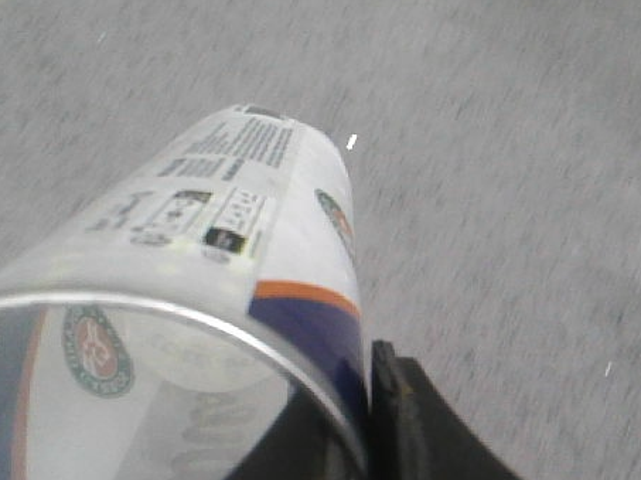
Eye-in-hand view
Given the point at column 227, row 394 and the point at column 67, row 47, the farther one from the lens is the point at column 67, row 47.
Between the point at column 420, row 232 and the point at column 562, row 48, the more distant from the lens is the point at column 562, row 48.
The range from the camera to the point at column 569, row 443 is 13 in.
